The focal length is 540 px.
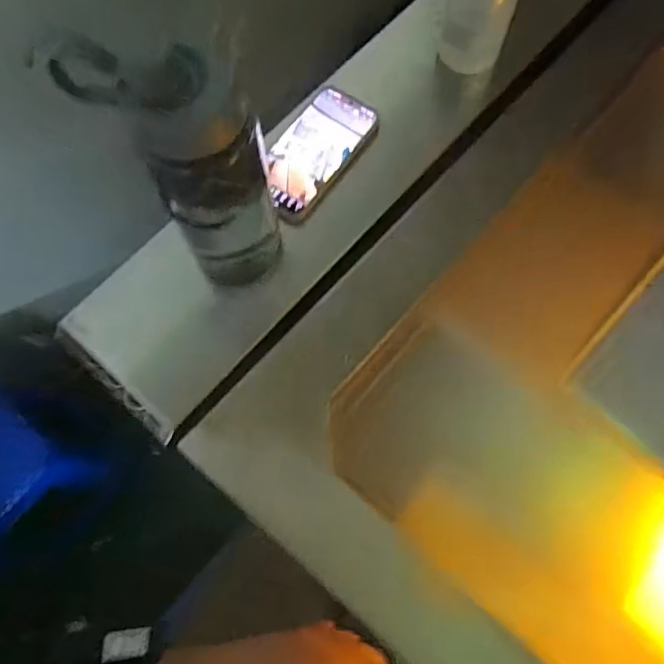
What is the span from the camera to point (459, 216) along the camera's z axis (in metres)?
0.578

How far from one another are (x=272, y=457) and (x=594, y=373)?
506mm

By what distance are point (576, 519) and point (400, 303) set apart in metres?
0.458

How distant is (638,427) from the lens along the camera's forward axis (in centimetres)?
72.0

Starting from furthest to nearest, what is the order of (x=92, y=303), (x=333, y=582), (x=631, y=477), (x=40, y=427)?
(x=40, y=427) → (x=631, y=477) → (x=92, y=303) → (x=333, y=582)

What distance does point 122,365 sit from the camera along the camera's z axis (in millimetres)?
597

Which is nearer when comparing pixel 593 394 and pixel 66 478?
pixel 593 394

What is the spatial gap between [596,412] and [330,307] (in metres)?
0.457

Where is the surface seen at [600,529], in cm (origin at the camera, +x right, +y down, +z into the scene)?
(36.6, 27.0, 73.7)

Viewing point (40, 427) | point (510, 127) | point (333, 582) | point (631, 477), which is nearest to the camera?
point (333, 582)

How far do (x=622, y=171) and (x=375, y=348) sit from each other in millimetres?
507

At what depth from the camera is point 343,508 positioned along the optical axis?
487 mm

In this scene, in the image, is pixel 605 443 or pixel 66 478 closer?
pixel 605 443

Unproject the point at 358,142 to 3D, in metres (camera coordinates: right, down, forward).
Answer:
(0.029, -0.205, 0.584)

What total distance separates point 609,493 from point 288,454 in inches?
19.49

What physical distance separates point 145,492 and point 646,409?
42.27 inches

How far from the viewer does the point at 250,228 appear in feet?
1.558

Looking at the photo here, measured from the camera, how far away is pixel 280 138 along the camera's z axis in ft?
1.933

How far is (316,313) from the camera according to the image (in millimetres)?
514

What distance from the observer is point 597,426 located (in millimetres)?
749

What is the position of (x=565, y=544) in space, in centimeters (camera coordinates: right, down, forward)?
(32.6, 29.7, 75.7)

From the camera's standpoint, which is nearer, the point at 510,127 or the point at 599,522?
the point at 510,127

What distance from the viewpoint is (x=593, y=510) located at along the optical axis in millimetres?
742
